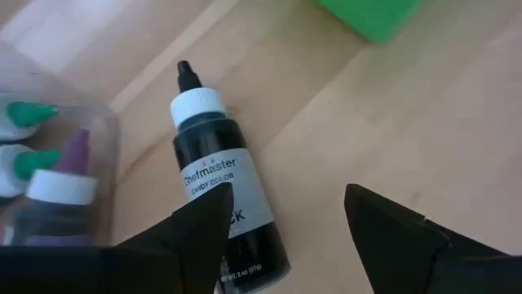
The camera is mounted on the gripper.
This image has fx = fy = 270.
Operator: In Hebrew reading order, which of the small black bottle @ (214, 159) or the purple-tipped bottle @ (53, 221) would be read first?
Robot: the small black bottle
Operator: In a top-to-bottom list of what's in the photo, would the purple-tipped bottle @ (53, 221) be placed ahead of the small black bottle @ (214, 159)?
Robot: no
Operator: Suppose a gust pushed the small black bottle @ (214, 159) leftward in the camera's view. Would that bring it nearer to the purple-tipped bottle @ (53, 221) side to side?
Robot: yes
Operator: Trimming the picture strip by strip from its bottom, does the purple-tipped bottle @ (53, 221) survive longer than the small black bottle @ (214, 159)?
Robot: no
